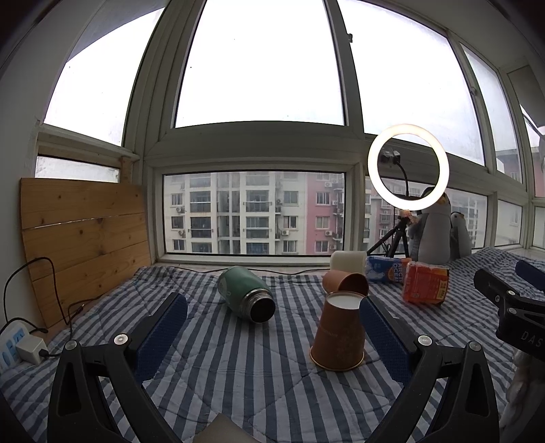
Horizontal move in the image needed to bring the brown paper cup to the green flask: left.
toward the brown paper cup, the camera-relative depth direction for the green flask: closer
